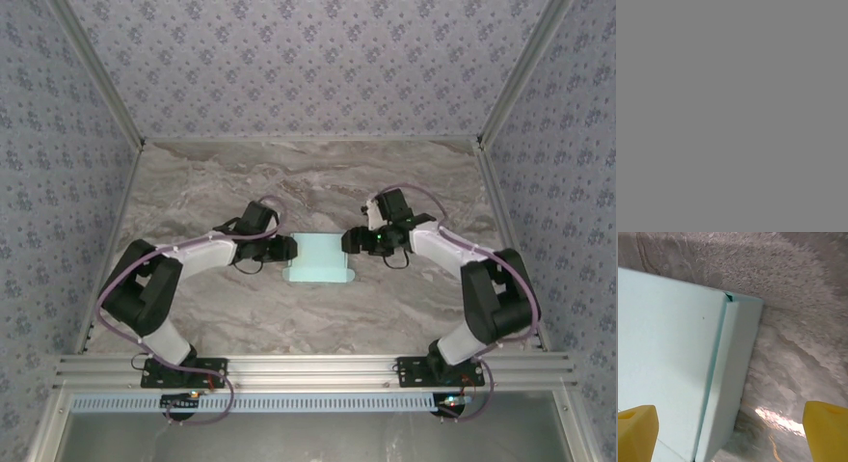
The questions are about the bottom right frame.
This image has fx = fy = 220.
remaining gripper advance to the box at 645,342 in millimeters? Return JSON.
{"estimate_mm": 52}

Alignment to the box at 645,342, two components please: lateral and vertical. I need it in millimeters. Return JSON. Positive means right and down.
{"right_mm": -54, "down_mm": -7}

